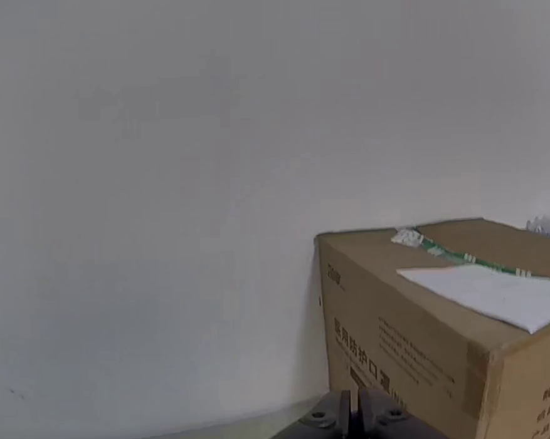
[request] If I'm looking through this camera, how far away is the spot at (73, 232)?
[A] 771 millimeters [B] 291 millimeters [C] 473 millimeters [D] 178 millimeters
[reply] [A]
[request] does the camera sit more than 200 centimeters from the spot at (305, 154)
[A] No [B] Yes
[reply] [A]
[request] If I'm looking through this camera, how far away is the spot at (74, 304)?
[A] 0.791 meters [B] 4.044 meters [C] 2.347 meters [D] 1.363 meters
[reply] [A]
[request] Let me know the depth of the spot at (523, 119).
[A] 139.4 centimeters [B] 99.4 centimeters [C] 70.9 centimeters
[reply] [B]
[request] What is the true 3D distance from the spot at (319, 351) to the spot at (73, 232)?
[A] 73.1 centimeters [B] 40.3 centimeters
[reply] [A]
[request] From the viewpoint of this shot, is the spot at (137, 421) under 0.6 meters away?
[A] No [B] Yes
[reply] [A]
